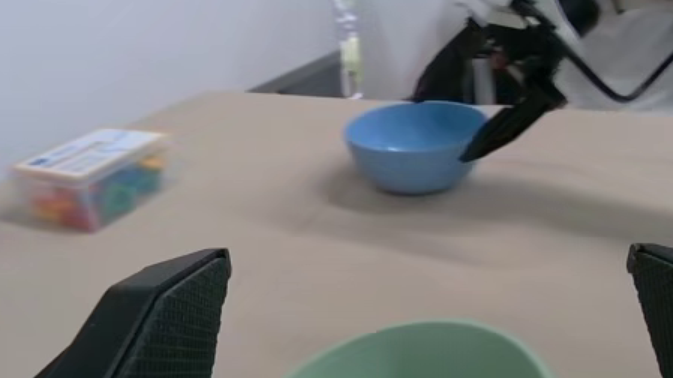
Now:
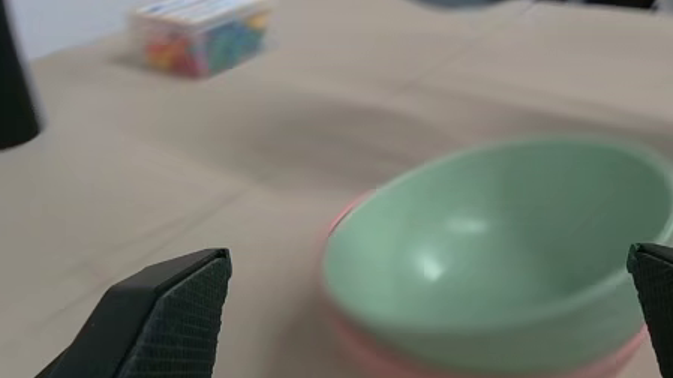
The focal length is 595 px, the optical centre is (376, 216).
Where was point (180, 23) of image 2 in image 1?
[66, 176]
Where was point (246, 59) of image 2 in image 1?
[144, 201]
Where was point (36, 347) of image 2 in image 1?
out of view
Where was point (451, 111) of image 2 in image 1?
[358, 246]
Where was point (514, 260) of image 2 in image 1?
out of view
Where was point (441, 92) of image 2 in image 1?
[347, 223]
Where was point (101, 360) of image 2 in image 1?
on the gripper
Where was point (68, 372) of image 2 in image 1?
on the gripper
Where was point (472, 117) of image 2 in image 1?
[380, 252]
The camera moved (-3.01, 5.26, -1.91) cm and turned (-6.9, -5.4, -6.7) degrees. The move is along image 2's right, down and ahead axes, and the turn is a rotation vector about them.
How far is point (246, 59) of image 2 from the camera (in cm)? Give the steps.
Match in image 1: (144, 201)
Lens distortion: small
Corrected for the turn = (144, 201) rotated by (6.9, 5.4, 6.7) degrees = (211, 107)
Parallax in y = 107 − 59 = 48 px
Pixels from centre = 107 − 216 = -109 px
Depth = (focal length × move down − pixels from centre × move ahead) ÷ parallax = (595 × 5.26 − (-109) × (-1.91)) ÷ 48 = (3129.7 − 208.19) ÷ 48 = 2921.51 ÷ 48 = 60.9 cm
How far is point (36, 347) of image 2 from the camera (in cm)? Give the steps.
Match in image 1: out of view, so can't triangulate
Estimated depth ≈ 27.9 cm
